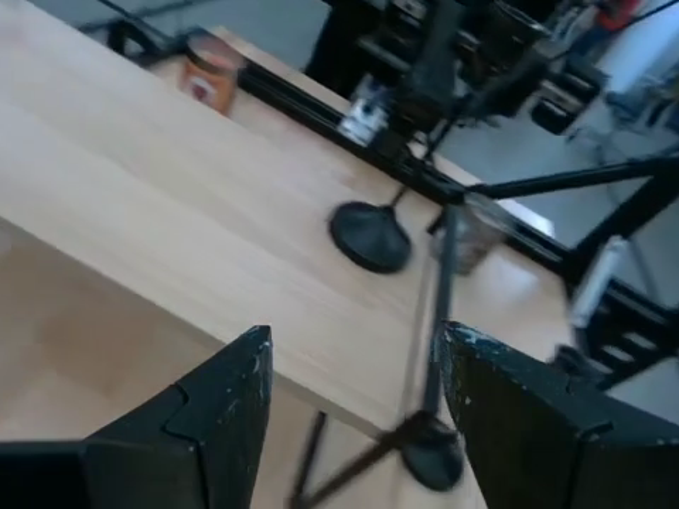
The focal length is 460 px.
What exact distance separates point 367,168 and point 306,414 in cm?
44.1

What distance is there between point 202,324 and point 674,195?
2.307ft

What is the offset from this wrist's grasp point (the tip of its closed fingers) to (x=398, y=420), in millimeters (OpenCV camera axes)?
(28, 68, 134)

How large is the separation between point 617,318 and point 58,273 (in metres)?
0.830

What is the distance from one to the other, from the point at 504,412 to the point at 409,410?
0.183 metres

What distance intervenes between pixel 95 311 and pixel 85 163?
14.7cm

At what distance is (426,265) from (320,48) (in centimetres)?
81.0

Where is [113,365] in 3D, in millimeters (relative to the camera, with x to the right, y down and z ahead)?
(-173, 85, 339)

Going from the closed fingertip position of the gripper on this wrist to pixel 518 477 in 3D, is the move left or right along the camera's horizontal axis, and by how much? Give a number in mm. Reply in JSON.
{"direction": "right", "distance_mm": 26}

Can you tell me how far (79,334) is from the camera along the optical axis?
13.47 inches

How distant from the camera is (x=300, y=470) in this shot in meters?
0.353

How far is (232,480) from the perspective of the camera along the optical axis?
7.2 cm

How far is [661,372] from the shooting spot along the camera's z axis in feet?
8.322

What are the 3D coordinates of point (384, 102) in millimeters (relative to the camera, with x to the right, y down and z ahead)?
(83, -287, 874)

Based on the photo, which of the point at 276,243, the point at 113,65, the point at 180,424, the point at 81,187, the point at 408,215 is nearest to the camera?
the point at 180,424

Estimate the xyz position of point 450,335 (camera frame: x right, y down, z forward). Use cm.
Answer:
(2.4, 1.8, 10.0)

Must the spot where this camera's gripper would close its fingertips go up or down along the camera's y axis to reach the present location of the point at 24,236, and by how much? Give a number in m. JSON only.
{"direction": "up", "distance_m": 0.029}

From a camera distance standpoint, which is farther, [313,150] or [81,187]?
[313,150]

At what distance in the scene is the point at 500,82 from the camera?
0.340m

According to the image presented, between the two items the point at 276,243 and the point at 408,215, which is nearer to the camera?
the point at 276,243

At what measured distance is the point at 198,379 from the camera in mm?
74

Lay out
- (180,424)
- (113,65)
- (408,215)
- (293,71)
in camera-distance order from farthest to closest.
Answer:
(293,71) → (408,215) → (113,65) → (180,424)

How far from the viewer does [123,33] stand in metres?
0.637

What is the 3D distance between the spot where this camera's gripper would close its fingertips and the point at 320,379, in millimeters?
138

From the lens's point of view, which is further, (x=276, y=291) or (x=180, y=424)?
(x=276, y=291)

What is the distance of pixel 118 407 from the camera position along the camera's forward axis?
0.320 meters

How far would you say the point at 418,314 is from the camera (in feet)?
1.019
